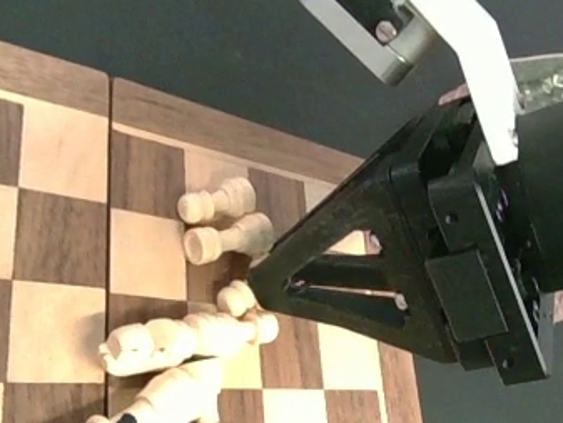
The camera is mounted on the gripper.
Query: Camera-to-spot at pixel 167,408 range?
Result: approximately 20.0 cm
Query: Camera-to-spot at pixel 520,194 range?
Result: approximately 17.7 cm
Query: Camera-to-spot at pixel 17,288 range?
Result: approximately 20.5 cm
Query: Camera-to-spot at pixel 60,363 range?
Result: approximately 20.3 cm
